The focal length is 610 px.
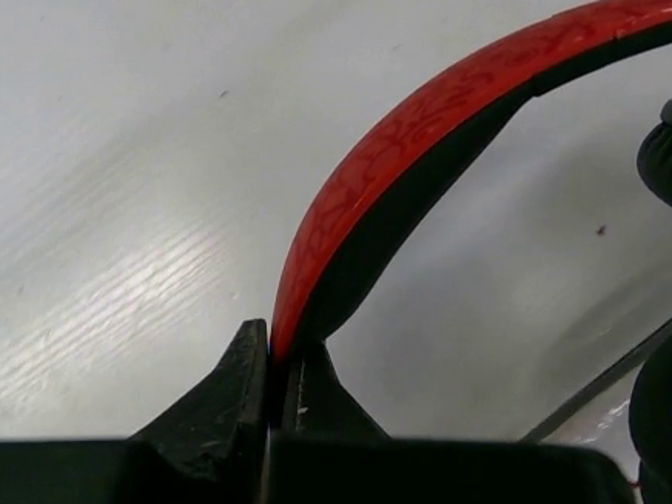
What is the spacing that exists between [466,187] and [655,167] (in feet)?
0.532

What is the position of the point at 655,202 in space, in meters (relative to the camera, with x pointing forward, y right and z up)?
(0.310, 0.160, 0.025)

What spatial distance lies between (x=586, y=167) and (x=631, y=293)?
6.7 centimetres

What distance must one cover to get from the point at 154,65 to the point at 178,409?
0.228 meters

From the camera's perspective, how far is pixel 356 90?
293 millimetres

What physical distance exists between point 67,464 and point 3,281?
0.894ft

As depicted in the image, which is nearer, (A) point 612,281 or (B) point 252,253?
(B) point 252,253

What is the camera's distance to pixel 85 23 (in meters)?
0.278

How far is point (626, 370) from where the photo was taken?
30.2 cm

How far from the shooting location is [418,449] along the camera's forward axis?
0.034 meters

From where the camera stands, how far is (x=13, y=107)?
0.272 meters

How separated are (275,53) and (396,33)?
6.0 cm

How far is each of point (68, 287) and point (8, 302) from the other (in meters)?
0.028

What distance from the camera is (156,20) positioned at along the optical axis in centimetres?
28.2

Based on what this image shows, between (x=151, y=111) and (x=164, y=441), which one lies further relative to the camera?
(x=151, y=111)

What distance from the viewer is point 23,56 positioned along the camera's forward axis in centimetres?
27.3

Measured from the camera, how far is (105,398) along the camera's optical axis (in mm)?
272

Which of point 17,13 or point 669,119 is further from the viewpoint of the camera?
point 17,13

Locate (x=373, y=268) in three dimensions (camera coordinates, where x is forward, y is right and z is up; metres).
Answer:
(0.119, 0.007, -0.003)

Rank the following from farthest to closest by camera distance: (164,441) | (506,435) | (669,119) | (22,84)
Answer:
(506,435), (22,84), (669,119), (164,441)

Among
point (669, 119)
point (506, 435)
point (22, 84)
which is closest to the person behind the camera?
point (669, 119)

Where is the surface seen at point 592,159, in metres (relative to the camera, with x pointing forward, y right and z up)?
(0.307, 0.127, 0.046)

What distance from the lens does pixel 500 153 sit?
0.987 ft
